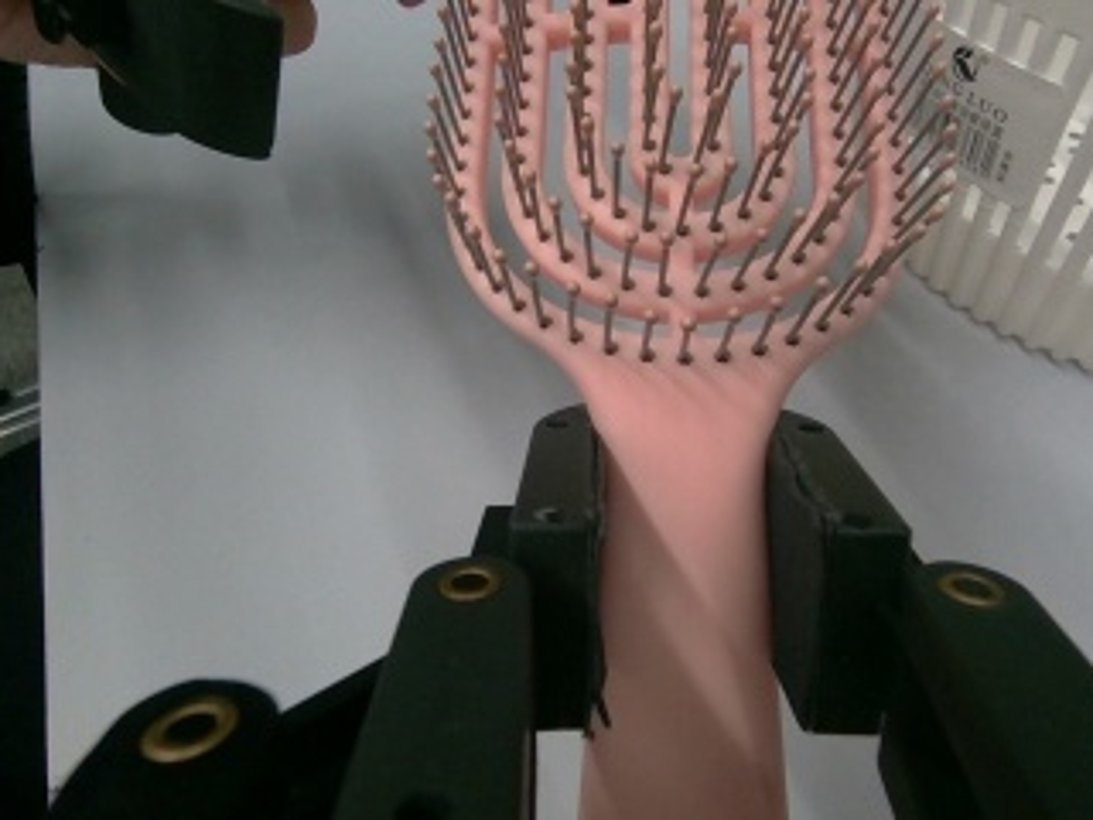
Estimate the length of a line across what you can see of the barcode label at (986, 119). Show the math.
Physical span ≈ 2.7 cm
Edges: (960, 172), (1013, 65)
Span in pixels = √((1013 − 960)² + (172 − 65)²) = 119 px
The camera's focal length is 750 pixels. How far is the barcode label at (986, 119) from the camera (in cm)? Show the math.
Distance = focal length × physical span ÷ span in pixels = 750 × 2.7 ÷ 119 = 17.0 cm
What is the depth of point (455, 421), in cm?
20.9
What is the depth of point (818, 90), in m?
0.089
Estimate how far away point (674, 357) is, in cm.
9.1
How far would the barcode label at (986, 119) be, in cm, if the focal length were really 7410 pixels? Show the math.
Distance = focal length × physical span ÷ span in pixels = 7410 × 2.7 ÷ 119 = 168.1 cm
